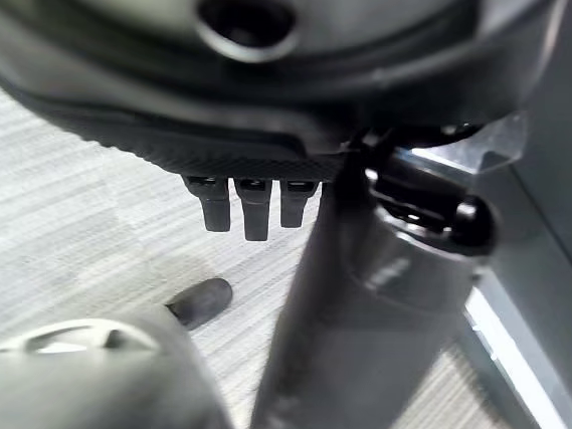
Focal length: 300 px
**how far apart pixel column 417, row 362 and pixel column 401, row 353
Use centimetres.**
0.5

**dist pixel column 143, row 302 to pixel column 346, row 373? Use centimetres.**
54.6

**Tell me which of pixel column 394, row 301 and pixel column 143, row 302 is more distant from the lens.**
pixel column 143, row 302

